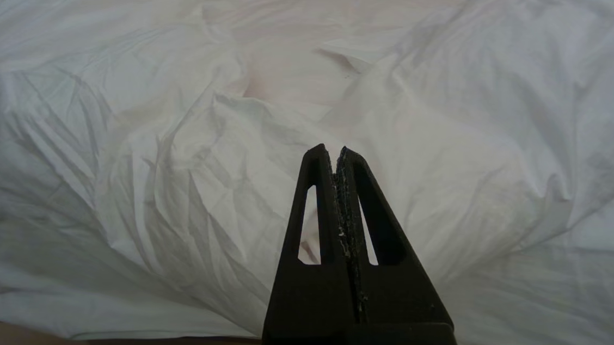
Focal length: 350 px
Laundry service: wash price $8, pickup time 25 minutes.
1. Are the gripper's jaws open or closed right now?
Closed
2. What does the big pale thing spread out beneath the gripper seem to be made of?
Soft fabric
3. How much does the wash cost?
$8
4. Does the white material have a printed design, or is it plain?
Plain, no print
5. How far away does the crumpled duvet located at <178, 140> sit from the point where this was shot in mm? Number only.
345
